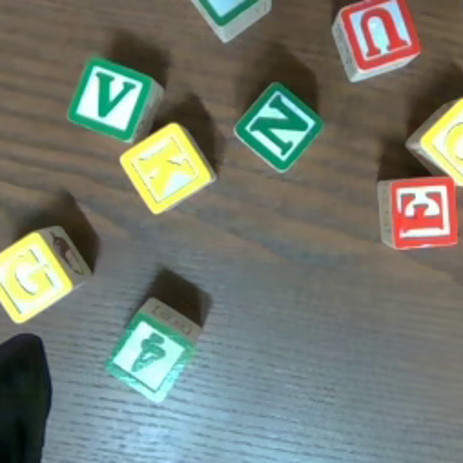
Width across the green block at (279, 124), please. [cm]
Close to 2.9cm.

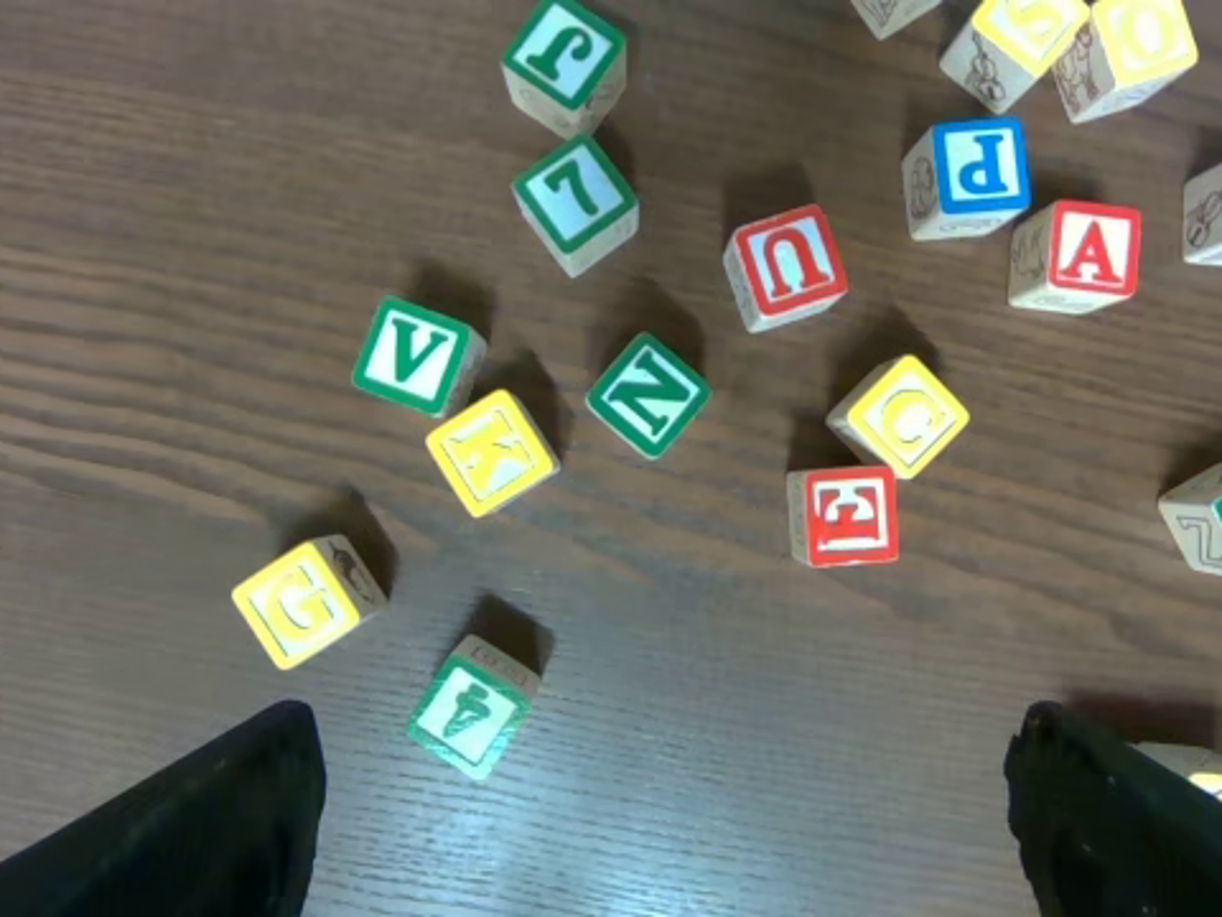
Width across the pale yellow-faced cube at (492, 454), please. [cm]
Close to 3.1cm.

